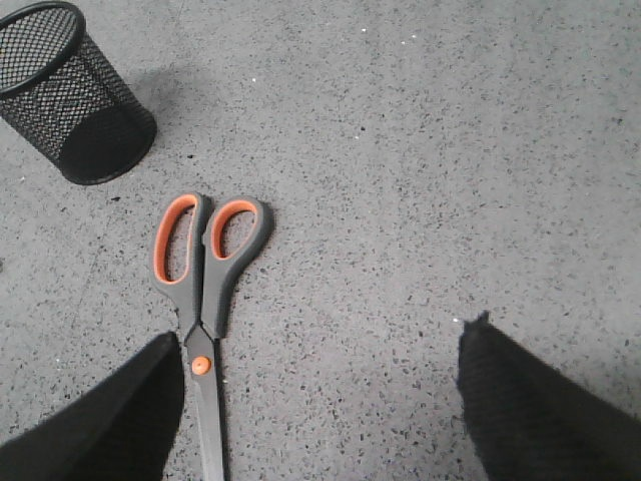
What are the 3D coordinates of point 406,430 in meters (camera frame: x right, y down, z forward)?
(0.039, 0.095, 0.234)

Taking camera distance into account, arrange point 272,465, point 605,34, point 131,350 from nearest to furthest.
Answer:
point 272,465, point 131,350, point 605,34

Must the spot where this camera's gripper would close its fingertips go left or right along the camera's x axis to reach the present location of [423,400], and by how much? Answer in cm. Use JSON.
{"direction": "right", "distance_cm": 4.7}

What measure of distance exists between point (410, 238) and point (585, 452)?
0.224 meters

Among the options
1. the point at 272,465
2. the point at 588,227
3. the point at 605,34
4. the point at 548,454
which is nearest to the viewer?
the point at 548,454

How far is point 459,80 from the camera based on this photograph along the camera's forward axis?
0.346 m

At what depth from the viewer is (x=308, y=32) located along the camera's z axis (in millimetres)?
418

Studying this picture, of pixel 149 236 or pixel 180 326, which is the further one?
pixel 149 236

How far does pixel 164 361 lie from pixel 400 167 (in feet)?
0.797

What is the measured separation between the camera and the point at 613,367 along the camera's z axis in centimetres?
22.8

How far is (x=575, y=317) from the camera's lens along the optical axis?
243 millimetres

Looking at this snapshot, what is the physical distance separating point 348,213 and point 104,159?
195 mm

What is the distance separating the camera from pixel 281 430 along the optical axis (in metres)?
0.248

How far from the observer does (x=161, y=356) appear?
98mm

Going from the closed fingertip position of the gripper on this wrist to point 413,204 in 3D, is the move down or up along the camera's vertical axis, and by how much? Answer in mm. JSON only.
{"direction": "up", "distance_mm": 47}

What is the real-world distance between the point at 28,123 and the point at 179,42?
17.3 cm

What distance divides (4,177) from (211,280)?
23.8 centimetres

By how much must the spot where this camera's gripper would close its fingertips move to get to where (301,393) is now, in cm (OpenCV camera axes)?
(-1.2, 5.3, 13.8)

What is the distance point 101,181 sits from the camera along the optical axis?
37.6 centimetres

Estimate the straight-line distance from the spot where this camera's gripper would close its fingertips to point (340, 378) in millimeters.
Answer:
145

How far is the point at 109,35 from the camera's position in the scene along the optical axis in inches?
19.31

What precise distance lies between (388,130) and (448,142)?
43mm

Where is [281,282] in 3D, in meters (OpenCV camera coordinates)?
(-0.025, 0.031, 0.294)

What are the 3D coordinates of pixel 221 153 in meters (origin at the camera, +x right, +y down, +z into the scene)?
(-0.076, -0.057, 0.364)

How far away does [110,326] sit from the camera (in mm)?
305

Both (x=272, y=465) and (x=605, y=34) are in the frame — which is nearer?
(x=272, y=465)

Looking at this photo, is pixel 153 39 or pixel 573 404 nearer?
pixel 573 404
